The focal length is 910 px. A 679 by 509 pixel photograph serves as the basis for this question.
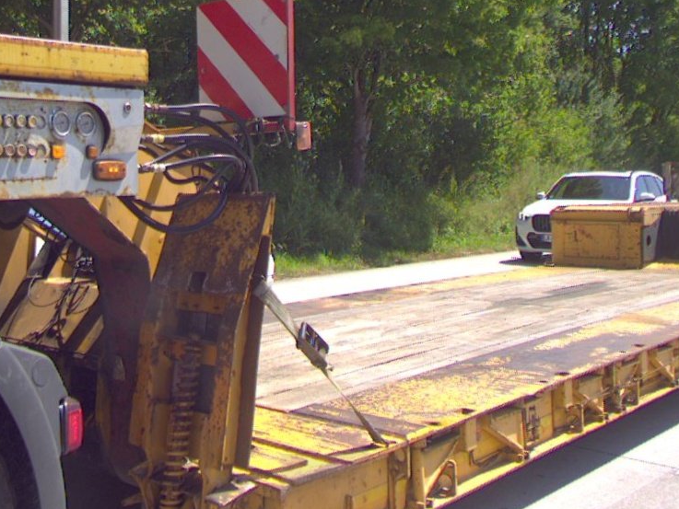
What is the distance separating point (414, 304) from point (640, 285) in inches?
95.9

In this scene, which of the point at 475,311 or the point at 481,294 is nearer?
the point at 475,311

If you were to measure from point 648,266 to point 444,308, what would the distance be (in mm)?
4322

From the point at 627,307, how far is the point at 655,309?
0.18 meters

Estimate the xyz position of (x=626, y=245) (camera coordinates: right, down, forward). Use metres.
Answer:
(3.01, -0.13, 10.95)

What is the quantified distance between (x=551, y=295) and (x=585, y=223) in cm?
365

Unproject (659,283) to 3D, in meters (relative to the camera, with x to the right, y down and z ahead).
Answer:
(2.65, 0.21, 8.75)

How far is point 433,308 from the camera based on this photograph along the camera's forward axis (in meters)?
6.90

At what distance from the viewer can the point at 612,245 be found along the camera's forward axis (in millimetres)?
11045

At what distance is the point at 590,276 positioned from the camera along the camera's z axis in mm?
9219

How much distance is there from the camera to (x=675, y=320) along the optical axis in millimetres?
6428

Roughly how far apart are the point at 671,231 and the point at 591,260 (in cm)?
89

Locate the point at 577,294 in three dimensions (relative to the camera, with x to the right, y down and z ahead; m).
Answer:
(1.76, 0.28, 7.74)

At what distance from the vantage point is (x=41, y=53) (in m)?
2.22

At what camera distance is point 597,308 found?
23.1ft

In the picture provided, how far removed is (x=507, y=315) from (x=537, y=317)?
0.18 metres

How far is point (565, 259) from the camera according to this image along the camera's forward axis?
36.5ft

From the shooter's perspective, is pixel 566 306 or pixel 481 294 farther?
pixel 481 294

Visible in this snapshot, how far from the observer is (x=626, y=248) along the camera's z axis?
1097 cm

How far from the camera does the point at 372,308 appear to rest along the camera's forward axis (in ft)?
22.5
